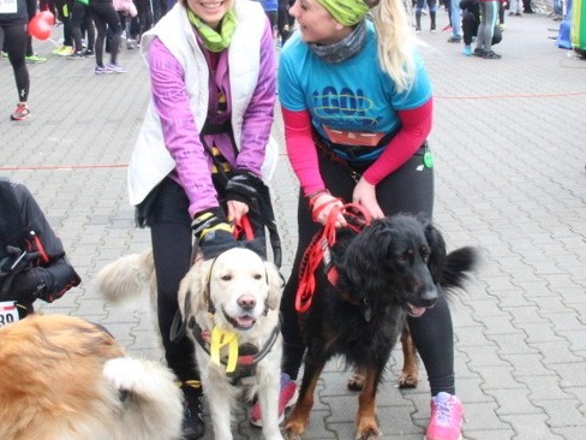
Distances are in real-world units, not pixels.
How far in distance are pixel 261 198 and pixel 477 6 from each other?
1282 centimetres

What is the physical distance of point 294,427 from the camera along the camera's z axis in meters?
3.69

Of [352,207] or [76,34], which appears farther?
[76,34]

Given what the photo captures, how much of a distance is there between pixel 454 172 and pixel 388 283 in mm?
4998

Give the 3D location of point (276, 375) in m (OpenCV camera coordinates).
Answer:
(-0.06, 0.59, 3.40)

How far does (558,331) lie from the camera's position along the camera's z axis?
4769 millimetres

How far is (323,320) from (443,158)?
5.35 meters

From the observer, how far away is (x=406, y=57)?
10.8 ft

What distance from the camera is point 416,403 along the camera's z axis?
401cm

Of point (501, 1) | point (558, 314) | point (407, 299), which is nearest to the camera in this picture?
point (407, 299)

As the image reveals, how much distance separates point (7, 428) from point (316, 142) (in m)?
1.69

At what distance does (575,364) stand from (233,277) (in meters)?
2.08

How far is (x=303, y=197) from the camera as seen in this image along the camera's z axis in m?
3.83

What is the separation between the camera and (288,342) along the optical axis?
12.6 ft

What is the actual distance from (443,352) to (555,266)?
7.72 feet

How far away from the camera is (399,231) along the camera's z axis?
321 centimetres

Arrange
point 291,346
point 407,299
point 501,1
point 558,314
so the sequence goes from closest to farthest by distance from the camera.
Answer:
point 407,299 < point 291,346 < point 558,314 < point 501,1

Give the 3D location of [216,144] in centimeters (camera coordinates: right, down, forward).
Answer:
(-31, -31, 360)

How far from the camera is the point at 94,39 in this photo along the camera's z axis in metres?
18.0

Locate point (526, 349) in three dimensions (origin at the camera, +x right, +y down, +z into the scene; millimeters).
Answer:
(1176, 650, 4559)

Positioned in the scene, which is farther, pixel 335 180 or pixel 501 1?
pixel 501 1

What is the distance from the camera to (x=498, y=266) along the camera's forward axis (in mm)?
5772

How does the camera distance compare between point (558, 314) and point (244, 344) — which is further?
point (558, 314)
